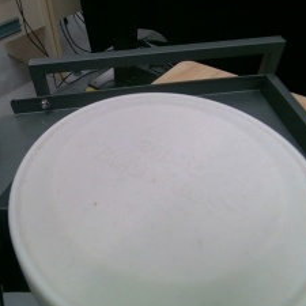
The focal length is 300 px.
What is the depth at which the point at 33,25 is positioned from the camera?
1.385 meters

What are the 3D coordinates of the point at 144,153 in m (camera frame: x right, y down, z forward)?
(-0.002, 0.000, 0.082)

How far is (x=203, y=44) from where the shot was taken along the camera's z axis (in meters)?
0.298

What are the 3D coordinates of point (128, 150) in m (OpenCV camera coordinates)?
(-0.007, -0.001, 0.082)

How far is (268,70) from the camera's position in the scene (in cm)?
33.1

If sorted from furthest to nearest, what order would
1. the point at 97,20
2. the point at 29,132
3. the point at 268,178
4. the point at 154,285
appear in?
the point at 97,20 > the point at 29,132 > the point at 268,178 > the point at 154,285

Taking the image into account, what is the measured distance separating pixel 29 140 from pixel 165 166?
9.36 inches

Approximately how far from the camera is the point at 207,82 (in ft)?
1.075

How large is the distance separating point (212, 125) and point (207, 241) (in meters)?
0.037

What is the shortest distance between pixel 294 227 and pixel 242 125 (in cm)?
3.3

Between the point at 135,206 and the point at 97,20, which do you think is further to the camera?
the point at 97,20

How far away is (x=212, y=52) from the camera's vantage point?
0.970 feet

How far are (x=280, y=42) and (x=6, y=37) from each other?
1.341m

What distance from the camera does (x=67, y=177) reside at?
74mm

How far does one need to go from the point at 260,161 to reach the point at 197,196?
0.84 inches

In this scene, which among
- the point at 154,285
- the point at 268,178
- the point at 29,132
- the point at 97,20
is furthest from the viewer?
the point at 97,20

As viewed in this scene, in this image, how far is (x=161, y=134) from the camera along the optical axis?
8.7 cm

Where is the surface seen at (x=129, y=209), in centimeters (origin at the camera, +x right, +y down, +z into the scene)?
(-0.6, 1.3, 6.9)

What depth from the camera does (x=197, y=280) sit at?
59mm

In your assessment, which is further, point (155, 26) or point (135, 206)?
point (155, 26)

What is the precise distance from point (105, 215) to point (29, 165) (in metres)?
0.026

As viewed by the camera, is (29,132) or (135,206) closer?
(135,206)

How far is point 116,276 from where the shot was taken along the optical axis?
58mm
